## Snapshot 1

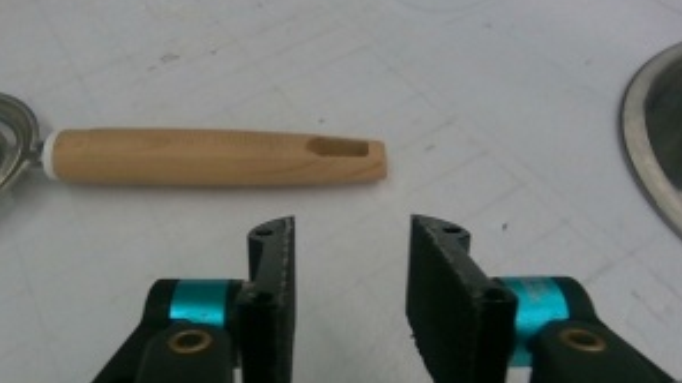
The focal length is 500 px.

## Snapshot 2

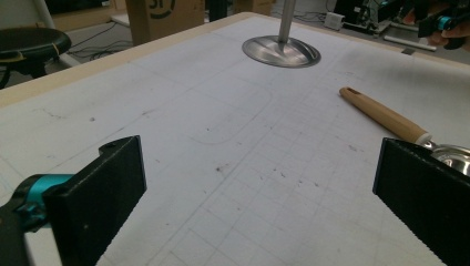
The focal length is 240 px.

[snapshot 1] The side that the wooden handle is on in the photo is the left.
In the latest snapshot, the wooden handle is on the right.
